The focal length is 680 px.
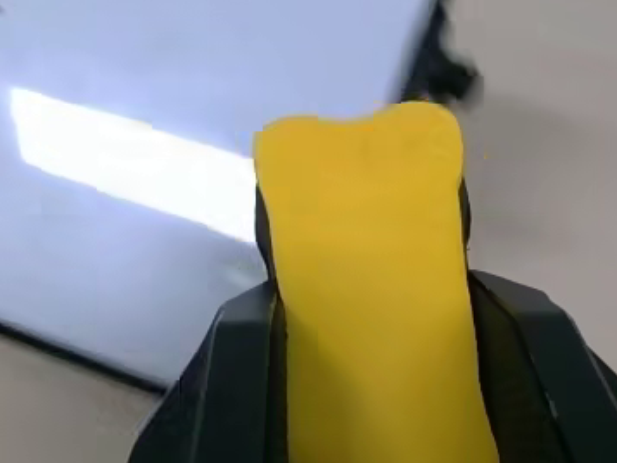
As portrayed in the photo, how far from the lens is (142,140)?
0.623 ft

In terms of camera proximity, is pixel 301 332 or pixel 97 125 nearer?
pixel 301 332

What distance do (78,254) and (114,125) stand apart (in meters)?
0.038

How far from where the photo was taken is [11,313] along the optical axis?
18.5cm

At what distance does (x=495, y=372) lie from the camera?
8.3 centimetres

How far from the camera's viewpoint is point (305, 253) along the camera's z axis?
94mm

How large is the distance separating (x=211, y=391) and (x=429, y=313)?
3.3 centimetres

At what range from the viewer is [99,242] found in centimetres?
18.6

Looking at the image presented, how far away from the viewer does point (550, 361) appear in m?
0.071

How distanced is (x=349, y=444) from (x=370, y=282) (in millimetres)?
21

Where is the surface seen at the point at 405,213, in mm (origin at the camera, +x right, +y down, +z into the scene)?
(14, -3, 96)

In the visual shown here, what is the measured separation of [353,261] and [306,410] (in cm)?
2.1

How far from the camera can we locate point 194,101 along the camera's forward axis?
7.48 inches

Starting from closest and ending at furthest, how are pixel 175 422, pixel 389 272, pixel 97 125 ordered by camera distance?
pixel 175 422 → pixel 389 272 → pixel 97 125

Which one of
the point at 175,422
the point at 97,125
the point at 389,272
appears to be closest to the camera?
the point at 175,422

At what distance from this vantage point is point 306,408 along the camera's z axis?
8.5 cm

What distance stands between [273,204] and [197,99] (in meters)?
0.100

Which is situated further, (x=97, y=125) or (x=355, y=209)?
(x=97, y=125)

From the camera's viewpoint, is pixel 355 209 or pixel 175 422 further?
pixel 355 209

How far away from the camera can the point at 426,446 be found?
0.273 feet

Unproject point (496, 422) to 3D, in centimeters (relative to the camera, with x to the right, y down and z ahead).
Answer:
(2.3, 2.3, 8.3)

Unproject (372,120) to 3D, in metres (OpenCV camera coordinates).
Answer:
(0.010, -0.017, 0.105)
